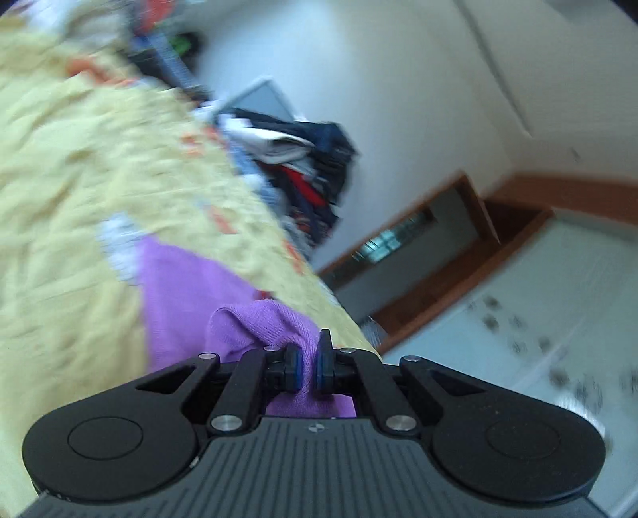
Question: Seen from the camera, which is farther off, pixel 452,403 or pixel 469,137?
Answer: pixel 469,137

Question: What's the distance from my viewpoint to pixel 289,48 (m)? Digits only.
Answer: 2.14

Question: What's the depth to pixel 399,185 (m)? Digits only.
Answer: 2.54

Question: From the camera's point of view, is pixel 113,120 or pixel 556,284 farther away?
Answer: pixel 556,284

